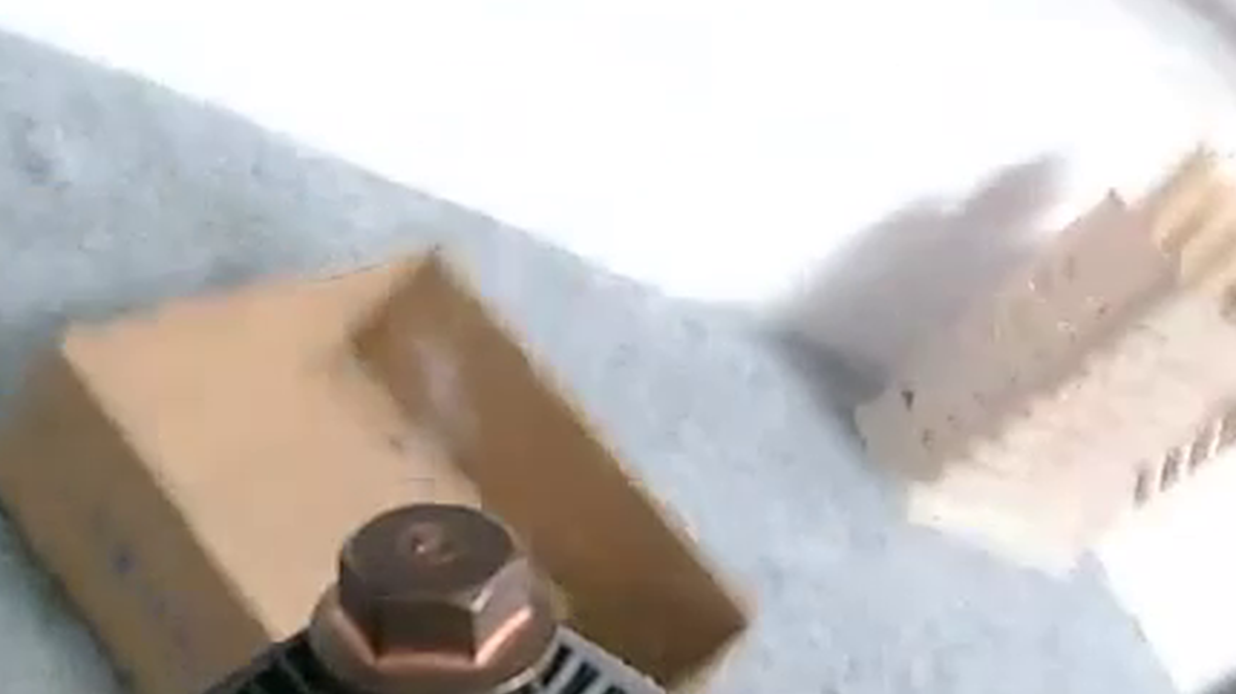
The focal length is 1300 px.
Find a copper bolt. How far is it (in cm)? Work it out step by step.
Pixel: (430, 591)
Opposite edges: (339, 574), (552, 645)
Span in the image = √((552 - 339)² + (645 - 574)²) = 225 px
True span ≈ 2.0 cm
Distance = focal length · true span / span in the image = 1300 · 2.0 / 225 = 11.6 cm
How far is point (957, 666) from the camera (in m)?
0.545
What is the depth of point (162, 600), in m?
0.289
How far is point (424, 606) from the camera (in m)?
0.110
